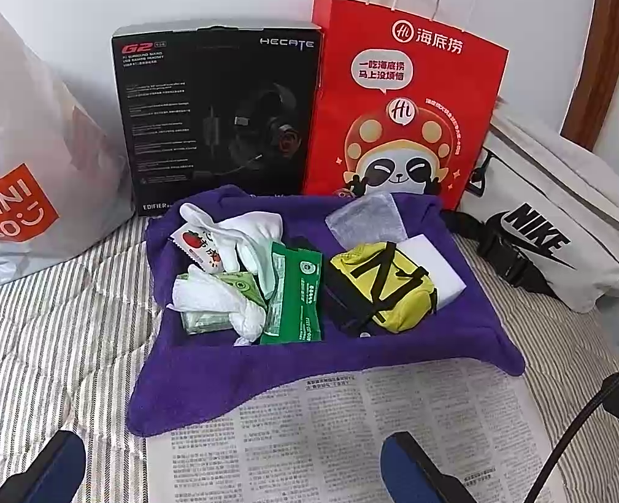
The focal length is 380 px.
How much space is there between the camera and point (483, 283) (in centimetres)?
46.2

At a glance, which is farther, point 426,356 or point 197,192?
point 197,192

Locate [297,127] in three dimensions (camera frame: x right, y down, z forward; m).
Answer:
(-0.009, -0.144, 0.421)

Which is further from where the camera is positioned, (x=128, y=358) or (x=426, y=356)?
(x=426, y=356)

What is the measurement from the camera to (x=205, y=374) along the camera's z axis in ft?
0.891

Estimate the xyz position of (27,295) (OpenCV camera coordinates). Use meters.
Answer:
(-0.310, 0.035, 0.331)

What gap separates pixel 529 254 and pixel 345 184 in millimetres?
280

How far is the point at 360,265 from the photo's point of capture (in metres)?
0.402

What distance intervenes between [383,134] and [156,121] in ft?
0.843

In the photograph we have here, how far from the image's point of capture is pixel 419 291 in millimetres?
353

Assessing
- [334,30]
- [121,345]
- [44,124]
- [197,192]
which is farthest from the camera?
[197,192]

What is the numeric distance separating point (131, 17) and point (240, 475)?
1.592 ft

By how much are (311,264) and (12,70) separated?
33.7 cm

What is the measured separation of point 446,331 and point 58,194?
39.8cm

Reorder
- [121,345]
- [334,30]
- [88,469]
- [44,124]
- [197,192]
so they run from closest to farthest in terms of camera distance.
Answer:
[88,469], [44,124], [121,345], [334,30], [197,192]

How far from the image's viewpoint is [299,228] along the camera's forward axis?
460 millimetres

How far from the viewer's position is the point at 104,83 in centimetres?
38.4

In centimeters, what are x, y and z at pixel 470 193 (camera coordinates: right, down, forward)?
(23.5, -9.2, 51.1)

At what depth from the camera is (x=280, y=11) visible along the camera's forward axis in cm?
39.6

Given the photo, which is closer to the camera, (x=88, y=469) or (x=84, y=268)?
(x=88, y=469)

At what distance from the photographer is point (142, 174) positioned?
40.5cm

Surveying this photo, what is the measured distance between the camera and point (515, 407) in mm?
325

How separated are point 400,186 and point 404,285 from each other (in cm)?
16.7
